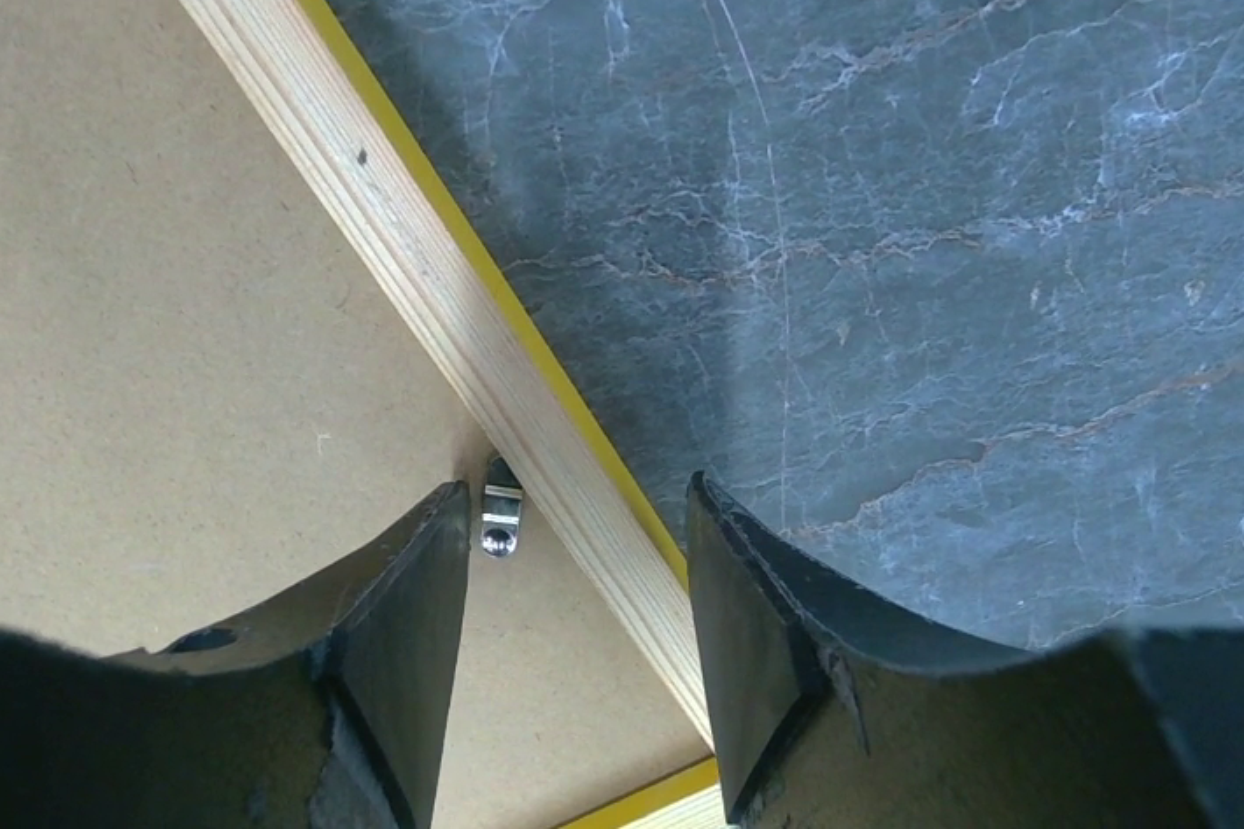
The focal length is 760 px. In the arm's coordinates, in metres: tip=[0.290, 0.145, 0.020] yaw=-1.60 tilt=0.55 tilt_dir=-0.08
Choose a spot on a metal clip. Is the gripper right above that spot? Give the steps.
Metal clip: pixel (500, 514)
Going straight down, the gripper lands at: (576, 495)
Error right in the image ≈ -0.016 m
Error up in the image ≈ -0.006 m
Image right, in the arm's axes = (cos(yaw), sin(yaw)) = (cos(-1.60), sin(-1.60)) = (-0.029, -1.000)
Image up, in the arm's axes = (-sin(yaw), cos(yaw)) = (1.000, -0.029)
Move = error right × image right + error up × image up = -0.016 × (-0.029, -1.000) + (-0.006) × (1.000, -0.029) = (-0.006, 0.016) m
New position = tip + move = (0.290, 0.145) + (-0.006, 0.016) = (0.284, 0.161) m
Length of the move = √((-0.006)² + 0.016²) = 0.017 m
Lined up (within 0.02 m)? 0.017 < 0.02, so yes
